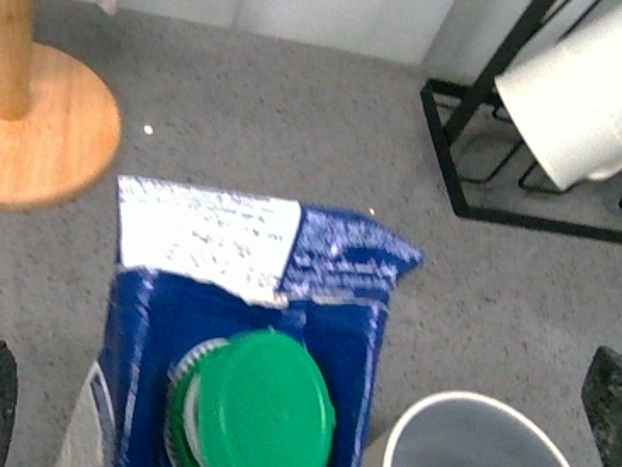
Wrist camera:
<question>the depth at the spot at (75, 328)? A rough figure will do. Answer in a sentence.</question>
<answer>The camera is separated from the spot at (75, 328) by 32 cm.</answer>
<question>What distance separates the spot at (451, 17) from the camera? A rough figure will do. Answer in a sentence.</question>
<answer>Looking through the camera, the spot at (451, 17) is about 57 cm away.</answer>
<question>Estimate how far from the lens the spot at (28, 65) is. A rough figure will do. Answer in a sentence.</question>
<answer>The spot at (28, 65) appears at a camera distance of 35 cm.</answer>
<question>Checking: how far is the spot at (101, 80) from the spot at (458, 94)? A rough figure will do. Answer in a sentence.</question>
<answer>The spot at (458, 94) lies at a distance from the spot at (101, 80) of about 29 cm.</answer>
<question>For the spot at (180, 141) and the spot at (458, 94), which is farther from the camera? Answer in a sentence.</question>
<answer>Of the spot at (180, 141) and the spot at (458, 94), the more distant from the viewpoint is the spot at (458, 94).</answer>
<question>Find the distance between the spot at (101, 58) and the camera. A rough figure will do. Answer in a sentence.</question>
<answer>Seen from the camera, the spot at (101, 58) lies at a depth of 45 cm.</answer>
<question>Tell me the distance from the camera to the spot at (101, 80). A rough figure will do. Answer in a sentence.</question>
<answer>The range from the camera to the spot at (101, 80) is 42 cm.</answer>
